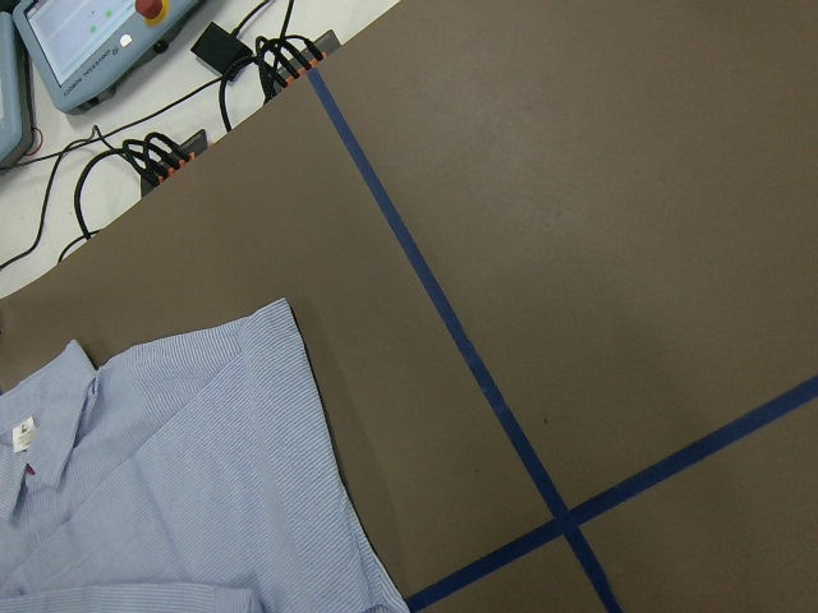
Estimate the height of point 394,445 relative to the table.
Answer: 0 millimeters
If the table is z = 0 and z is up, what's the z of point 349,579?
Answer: 20 millimeters
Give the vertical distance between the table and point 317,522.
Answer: 23 millimeters
